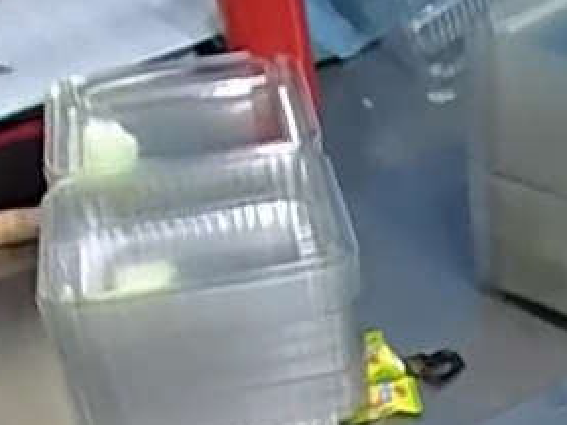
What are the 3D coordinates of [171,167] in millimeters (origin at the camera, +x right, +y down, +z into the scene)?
(-69, -28, 747)

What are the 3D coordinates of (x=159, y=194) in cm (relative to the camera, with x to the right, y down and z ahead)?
(-7.6, -1.1, 74.0)

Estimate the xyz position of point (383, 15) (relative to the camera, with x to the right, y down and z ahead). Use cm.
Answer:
(10.1, -19.8, 116.8)

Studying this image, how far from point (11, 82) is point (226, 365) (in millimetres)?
366

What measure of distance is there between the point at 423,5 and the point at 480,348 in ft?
1.35

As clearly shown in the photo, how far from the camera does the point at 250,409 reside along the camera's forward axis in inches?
27.08

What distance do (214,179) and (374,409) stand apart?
0.18m

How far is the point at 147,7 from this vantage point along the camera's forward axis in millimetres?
989

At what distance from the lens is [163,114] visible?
2.787 ft

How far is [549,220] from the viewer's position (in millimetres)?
801

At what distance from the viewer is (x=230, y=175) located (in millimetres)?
747

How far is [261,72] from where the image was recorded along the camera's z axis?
857 mm

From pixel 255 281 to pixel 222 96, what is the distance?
0.765 feet

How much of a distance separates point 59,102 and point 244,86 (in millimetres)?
129

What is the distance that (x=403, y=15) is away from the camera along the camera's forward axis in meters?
1.16

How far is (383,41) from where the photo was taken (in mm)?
1143

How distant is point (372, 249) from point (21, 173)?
0.860 feet

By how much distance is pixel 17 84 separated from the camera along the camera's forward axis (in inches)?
36.63
